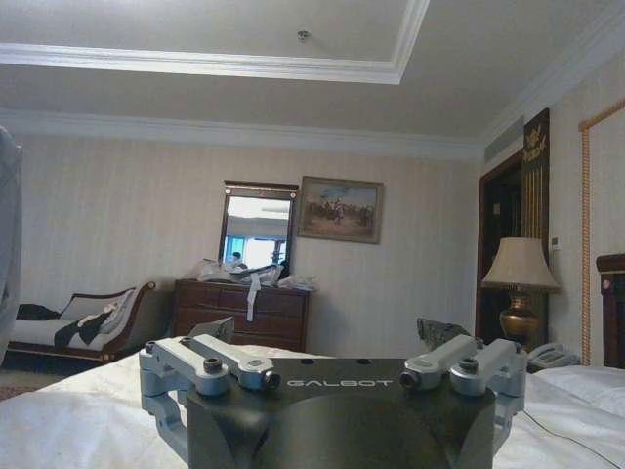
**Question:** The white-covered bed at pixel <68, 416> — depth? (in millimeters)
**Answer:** Its depth is about 771 mm.

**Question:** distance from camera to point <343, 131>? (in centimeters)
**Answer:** About 389.5 cm.

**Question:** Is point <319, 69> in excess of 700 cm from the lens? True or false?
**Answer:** false

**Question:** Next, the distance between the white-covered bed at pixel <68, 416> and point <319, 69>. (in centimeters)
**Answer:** ~281.2 cm

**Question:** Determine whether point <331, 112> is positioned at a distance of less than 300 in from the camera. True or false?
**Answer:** true

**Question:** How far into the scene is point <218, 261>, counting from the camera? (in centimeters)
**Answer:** I'd estimate 353.6 cm.

